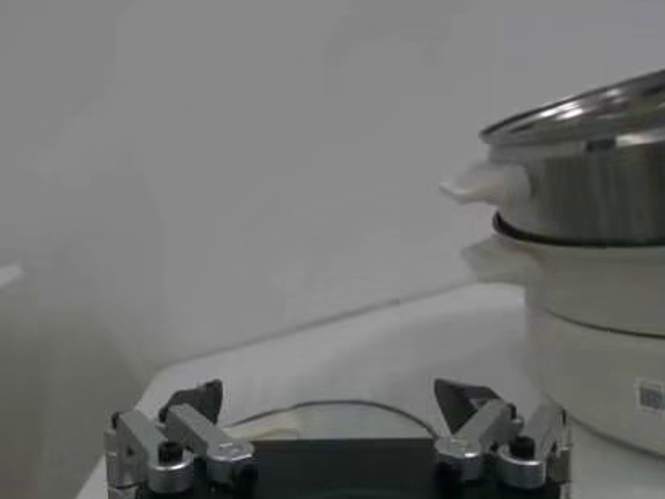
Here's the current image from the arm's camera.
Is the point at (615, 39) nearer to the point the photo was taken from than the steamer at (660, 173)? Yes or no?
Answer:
No.
